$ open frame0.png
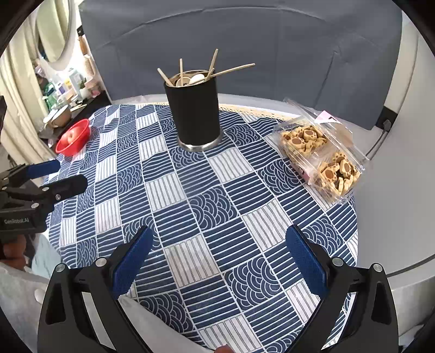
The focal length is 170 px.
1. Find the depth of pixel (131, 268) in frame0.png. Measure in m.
0.076 metres
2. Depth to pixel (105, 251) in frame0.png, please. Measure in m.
0.255 metres
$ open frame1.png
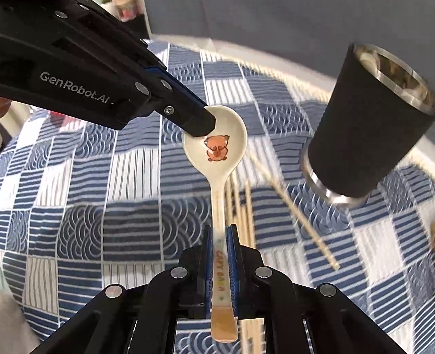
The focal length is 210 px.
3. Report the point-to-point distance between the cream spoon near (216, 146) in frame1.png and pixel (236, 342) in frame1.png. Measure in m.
0.180 metres
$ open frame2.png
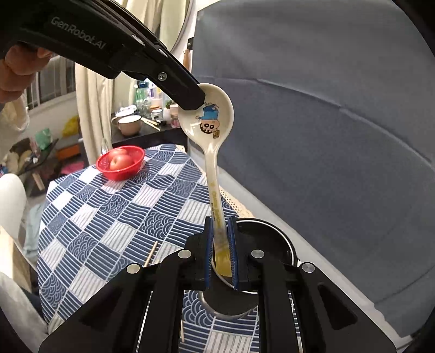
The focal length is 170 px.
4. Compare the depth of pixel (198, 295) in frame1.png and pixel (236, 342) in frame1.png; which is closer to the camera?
Pixel (198, 295) in frame1.png
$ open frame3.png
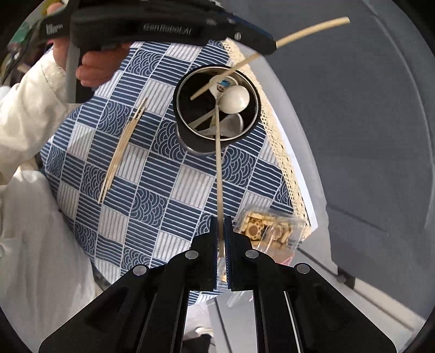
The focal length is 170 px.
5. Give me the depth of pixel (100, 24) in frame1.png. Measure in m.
0.082 metres
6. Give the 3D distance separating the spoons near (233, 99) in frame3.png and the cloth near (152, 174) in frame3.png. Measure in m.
0.218 metres
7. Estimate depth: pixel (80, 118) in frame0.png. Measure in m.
0.545 metres
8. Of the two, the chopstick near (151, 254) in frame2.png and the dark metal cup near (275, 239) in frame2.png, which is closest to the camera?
The dark metal cup
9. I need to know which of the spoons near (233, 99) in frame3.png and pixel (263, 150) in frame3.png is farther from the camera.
Pixel (263, 150) in frame3.png
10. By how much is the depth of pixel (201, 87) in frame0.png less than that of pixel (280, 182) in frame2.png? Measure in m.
0.119 metres
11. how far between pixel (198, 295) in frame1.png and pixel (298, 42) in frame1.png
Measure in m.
0.450 metres
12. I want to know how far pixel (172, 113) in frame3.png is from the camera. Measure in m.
0.317 metres
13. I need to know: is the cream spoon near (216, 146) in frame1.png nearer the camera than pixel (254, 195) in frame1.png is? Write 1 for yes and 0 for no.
1
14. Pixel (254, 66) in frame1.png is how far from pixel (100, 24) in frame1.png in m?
0.354 metres
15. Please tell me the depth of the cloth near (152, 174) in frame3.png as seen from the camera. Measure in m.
0.323 metres
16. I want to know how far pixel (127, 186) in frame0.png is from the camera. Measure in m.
0.341 metres
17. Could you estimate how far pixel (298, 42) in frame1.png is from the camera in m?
0.341 metres
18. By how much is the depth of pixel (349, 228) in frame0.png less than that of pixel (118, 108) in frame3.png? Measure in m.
0.055 metres
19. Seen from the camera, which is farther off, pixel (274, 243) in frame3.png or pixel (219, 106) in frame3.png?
Pixel (274, 243) in frame3.png
